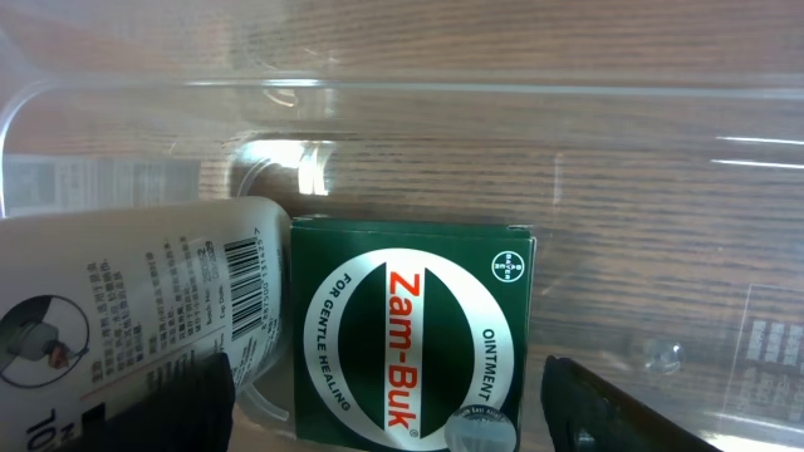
If this photo were printed and then turned round through a half circle, which side would the container at <584, 119> be on, right or left? Return JSON. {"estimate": "left"}
Suppose the planner mirrors the frame horizontally. Which side, left or right, holds the container at <584, 119>? Return JSON. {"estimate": "left"}
If the image were rotated by two quarter turns, would the white bottle at <141, 289> sit on the left or right? Return JSON. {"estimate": "right"}
